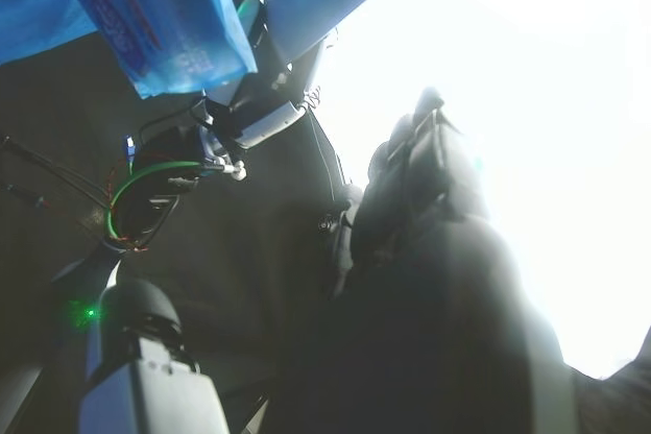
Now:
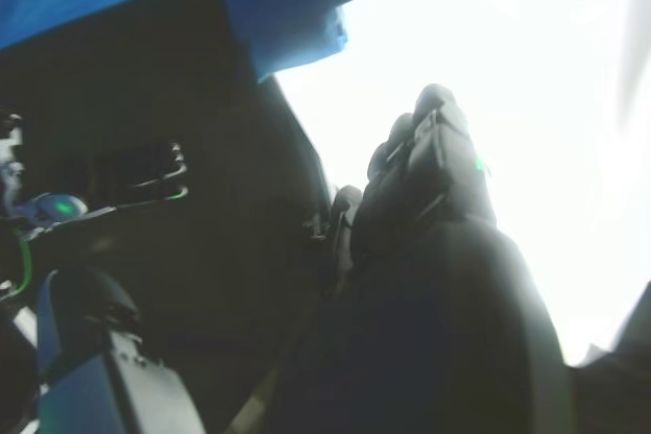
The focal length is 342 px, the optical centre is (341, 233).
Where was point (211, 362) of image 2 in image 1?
[229, 362]
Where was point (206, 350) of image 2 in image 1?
[224, 349]
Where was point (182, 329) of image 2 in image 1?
[202, 327]
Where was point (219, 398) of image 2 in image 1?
[235, 398]
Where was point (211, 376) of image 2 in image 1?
[228, 376]
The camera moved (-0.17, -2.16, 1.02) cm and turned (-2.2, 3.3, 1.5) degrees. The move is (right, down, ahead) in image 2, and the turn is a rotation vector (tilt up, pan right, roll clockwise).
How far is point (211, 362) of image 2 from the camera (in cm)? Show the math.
In image 1: (229, 362)
Lens distortion: small
Without the rotation = (229, 362) rotated by (2.2, -3.3, -1.5) degrees = (212, 353)
Disparity in y = 353 - 362 = -9 px, too small to triangulate
Depth ≈ 95.0 cm
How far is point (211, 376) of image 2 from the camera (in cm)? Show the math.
In image 1: (228, 376)
Lens distortion: small
Without the rotation = (228, 376) rotated by (2.2, -3.3, -1.5) degrees = (211, 367)
Disparity in y = 367 - 376 = -9 px, too small to triangulate
Depth ≈ 96.2 cm
